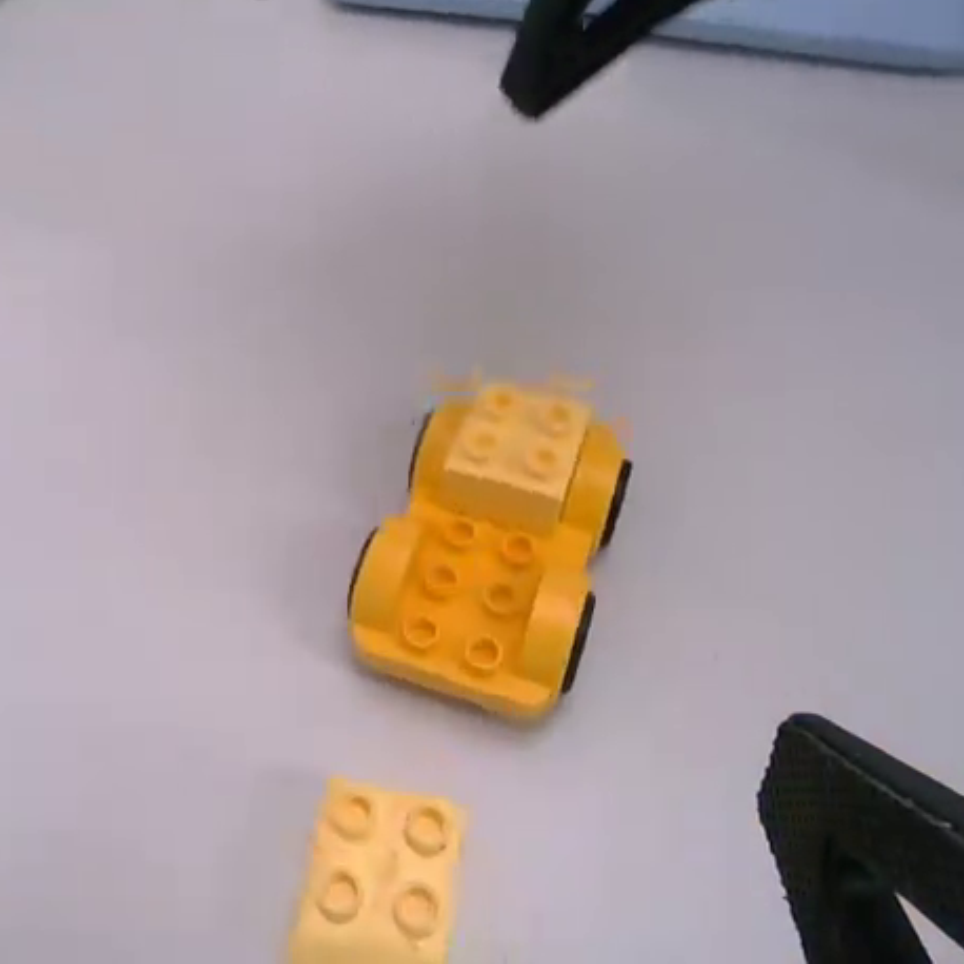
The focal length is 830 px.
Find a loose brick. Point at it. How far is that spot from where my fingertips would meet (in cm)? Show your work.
Where the fingertips would meet: at (369, 765), depth ≈ 9.5 cm
Loose brick: at (377, 882), depth ≈ 16.5 cm
Forward = object depth - fingertip depth = 16.5 - 9.5 = 7.0 cm
Right of the fingertips ≈ 0.2 cm
Down from the fingertips ≈ 4.9 cm
Straight-line distance = √(forward² + right² + down²) = √(7.0² + 0.2² + 4.9²) = 8.5 cm
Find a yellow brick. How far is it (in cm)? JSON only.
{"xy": [518, 455], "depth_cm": 21.3}
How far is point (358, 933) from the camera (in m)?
0.159
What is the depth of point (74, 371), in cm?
29.7
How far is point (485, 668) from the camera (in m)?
0.189
